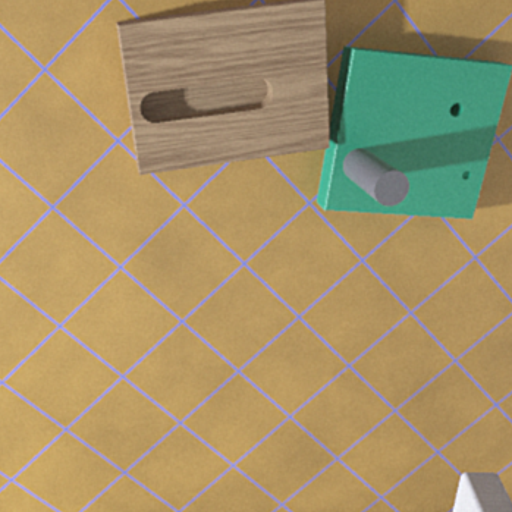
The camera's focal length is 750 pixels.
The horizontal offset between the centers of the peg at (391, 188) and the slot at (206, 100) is 10.4 cm.
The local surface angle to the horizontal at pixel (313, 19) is 0 degrees.
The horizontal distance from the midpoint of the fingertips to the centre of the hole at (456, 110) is 19.9 cm.
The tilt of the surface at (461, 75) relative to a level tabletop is 0 degrees.
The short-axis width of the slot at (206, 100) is 1.7 cm.
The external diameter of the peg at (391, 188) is 2.0 cm.
